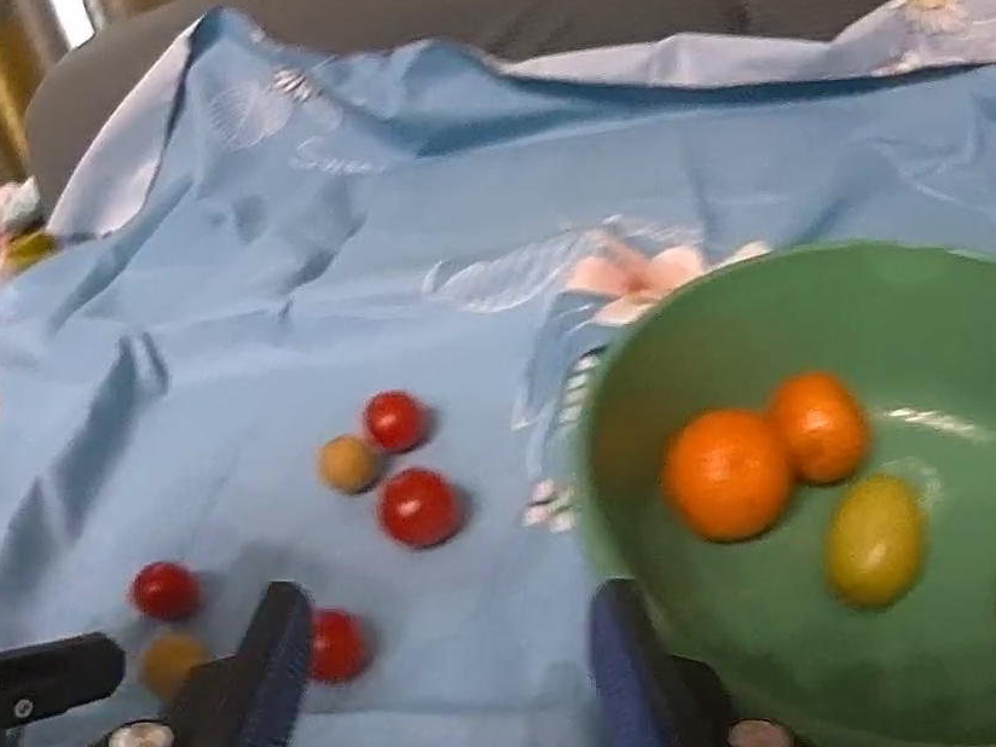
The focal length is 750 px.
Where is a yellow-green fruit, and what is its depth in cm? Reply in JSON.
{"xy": [873, 545], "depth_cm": 20.3}
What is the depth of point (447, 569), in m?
0.276
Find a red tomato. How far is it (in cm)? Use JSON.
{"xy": [416, 502], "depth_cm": 27.8}
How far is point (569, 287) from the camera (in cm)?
35.1
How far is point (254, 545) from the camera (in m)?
0.312
